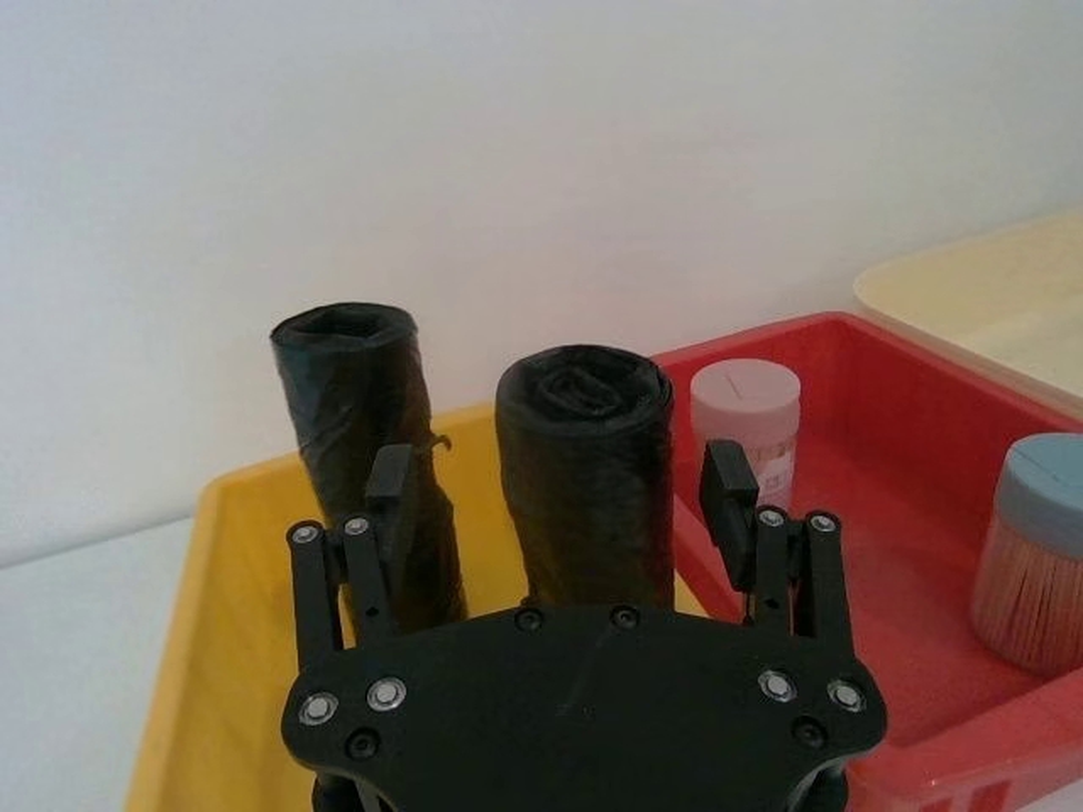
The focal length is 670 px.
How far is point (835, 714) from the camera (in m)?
0.10
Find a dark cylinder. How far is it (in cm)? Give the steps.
Location: (581, 410)
Edge pixels: (502, 477), (669, 475)
Span in pixels = √((669 - 502)² + (477 - 475)²) = 167 px
Real span ≈ 4.5 cm
Distance = focal length · real span / span in pixels = 670 · 4.5 / 167 = 18.1 cm
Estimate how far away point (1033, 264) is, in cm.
51.9
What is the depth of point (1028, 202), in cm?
57.3
